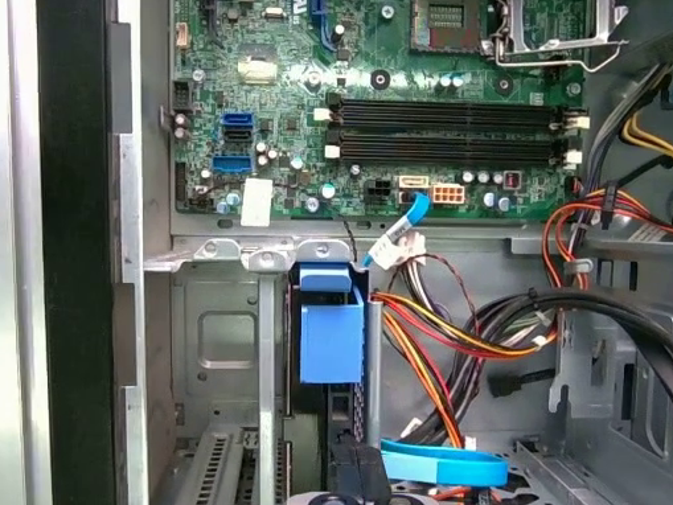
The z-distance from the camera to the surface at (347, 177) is 31.0 cm.
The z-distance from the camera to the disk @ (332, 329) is 17.3 cm.
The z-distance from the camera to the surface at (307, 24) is 30.4 cm.
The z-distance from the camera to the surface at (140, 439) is 15.9 cm.
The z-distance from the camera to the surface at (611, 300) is 26.0 cm.
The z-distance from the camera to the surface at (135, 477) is 15.9 cm.
